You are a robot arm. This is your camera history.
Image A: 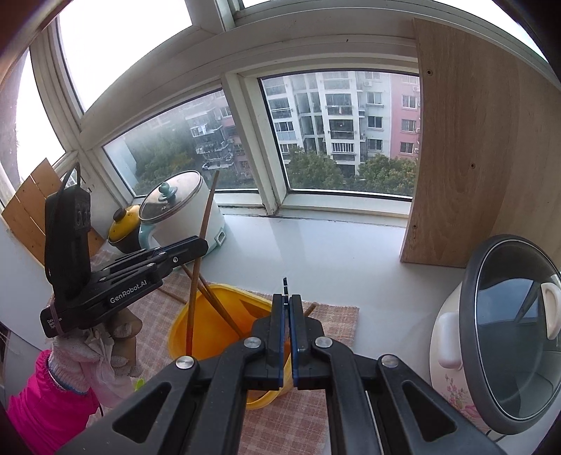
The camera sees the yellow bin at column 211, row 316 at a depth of 0.27 meters.
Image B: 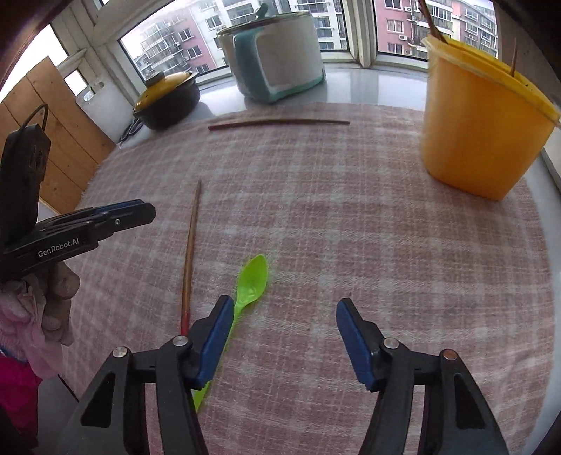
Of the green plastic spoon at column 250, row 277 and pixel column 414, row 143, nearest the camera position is the green plastic spoon at column 250, row 277.
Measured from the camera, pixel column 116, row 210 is 0.14 meters away.
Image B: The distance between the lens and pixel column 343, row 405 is 0.12 meters.
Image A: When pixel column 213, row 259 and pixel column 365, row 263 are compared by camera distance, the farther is pixel column 213, row 259.
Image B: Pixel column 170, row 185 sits 0.27 meters from the camera.
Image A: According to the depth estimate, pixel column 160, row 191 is 0.40 meters from the camera.
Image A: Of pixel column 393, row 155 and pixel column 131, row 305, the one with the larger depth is pixel column 131, row 305.
